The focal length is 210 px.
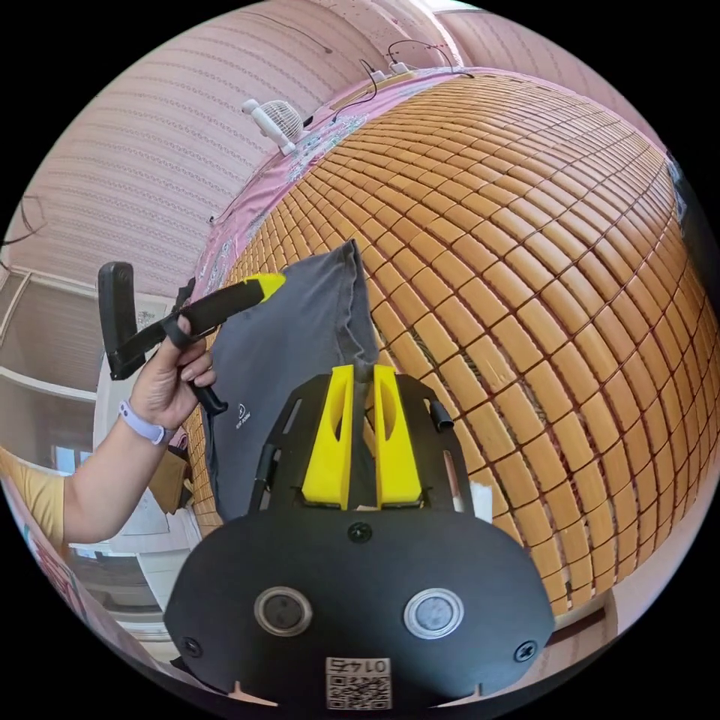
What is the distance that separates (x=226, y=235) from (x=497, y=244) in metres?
0.95

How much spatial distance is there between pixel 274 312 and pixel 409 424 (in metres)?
0.25

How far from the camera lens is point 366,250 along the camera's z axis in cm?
19.7

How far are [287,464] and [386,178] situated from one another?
0.999ft

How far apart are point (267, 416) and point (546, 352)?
28.4 cm

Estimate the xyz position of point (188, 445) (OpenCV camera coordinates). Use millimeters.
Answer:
(-549, 248, 508)

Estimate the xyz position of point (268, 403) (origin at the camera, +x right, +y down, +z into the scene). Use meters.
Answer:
(-0.118, 0.047, 0.249)

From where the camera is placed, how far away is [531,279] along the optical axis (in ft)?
0.35

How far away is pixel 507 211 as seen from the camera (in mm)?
118

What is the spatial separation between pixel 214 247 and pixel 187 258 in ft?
2.12

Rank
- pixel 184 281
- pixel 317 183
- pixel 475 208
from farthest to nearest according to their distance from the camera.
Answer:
pixel 184 281
pixel 317 183
pixel 475 208

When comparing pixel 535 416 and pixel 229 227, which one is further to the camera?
pixel 229 227

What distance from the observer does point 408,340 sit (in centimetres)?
15.6

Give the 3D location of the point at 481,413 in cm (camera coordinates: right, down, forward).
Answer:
(7.6, 2.9, 11.9)

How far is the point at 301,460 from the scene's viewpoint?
6.7 centimetres

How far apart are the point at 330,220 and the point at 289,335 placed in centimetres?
16.9

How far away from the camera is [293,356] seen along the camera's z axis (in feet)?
0.75

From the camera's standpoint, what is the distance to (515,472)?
99 mm

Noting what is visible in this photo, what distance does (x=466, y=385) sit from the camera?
12.7 centimetres

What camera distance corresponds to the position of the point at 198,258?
103.6cm

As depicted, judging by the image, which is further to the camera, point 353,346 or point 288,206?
point 288,206

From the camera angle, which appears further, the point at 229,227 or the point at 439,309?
the point at 229,227

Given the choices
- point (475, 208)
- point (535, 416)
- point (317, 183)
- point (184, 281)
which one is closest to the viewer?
point (535, 416)
